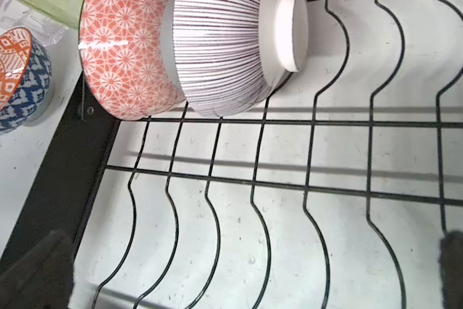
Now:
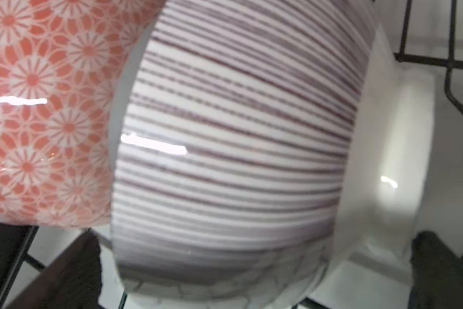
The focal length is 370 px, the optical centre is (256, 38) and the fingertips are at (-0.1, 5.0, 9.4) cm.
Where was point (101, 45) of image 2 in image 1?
[153, 1]
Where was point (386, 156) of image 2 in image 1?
[276, 20]
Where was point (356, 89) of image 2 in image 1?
out of view
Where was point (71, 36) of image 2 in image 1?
out of view
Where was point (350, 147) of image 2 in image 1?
[259, 18]
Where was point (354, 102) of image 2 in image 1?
[258, 1]
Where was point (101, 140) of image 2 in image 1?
[157, 45]
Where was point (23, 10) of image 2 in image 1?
out of view
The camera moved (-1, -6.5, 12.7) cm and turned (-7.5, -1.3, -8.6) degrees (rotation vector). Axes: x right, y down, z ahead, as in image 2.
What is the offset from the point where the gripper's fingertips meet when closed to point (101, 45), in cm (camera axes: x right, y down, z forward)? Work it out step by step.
Same point in image 1: (153, 1)
Lens distortion: small
With the camera's turn undone = (153, 1) rotated by (7.5, 1.3, 8.6) degrees = (170, -63)
Shift in y = -63 − 45 = -108 px
Pixels from centre = -63 − 38 = -101 px
Depth = (focal length × move down − pixels from centre × move ahead) ÷ shift = (370 × (-6.5) − (-101) × 12.7) ÷ (-108) = (-2405 − (-1282.7)) ÷ (-108) = -1122.3 ÷ (-108) = 10.4 cm
Right of the camera = (x − centre x) × depth ÷ focal length = (101 − 256) × 10.4 ÷ 370 = -4.4 cm
Down from the camera = (y − centre y) × depth ÷ focal length = (45 − 38) × 10.4 ÷ 370 = 0.2 cm
From the fingertips = (right, down, depth) − fingertips = (-4.4, 0.2, 10.4) − (-0.1, 5.0, 9.4) = (-4.3, -4.8, 1.0) cm
Would the fingertips close on that exact spot? no
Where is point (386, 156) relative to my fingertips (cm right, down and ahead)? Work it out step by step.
Same point in image 1: (276, 20)
Lens distortion: small
With the camera's turn undone = (276, 20) rotated by (7.5, 1.3, 8.6) degrees = (291, -25)
Shift in y = -25 − 156 = -181 px
Pixels from centre = -25 − 38 = -63 px
Depth = (focal length × move down − pixels from centre × move ahead) ÷ shift = (370 × (-6.5) − (-63) × 12.7) ÷ (-181) = (-2405 − (-800.1)) ÷ (-181) = -1604.9 ÷ (-181) = 8.9 cm
Right of the camera ≈ 3.1 cm
Down from the camera ≈ 2.6 cm
From the fingertips = (right, down, depth) − fingertips = (3.1, 2.6, 8.9) − (-0.1, 5.0, 9.4) = (3.2, -2.4, -0.5) cm
Would the fingertips close on that exact spot? no
